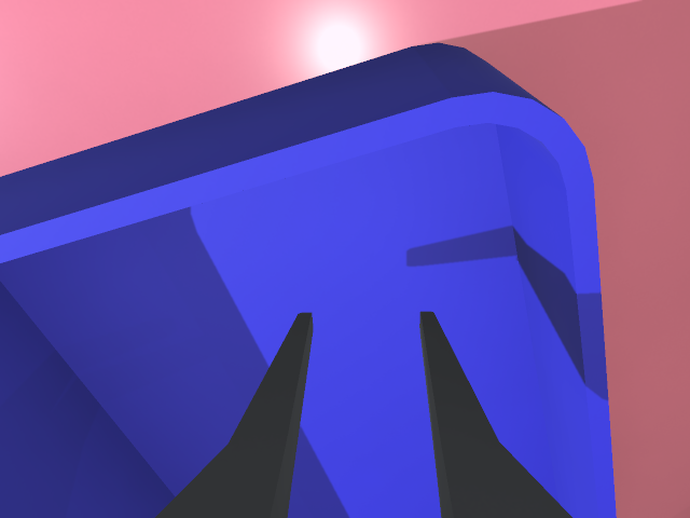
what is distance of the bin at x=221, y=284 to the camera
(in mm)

164 mm

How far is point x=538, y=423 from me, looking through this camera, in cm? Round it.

20 cm

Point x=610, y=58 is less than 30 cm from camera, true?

Yep

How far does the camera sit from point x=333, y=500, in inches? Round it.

9 in

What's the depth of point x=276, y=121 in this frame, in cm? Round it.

11 cm

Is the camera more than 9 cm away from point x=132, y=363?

Yep

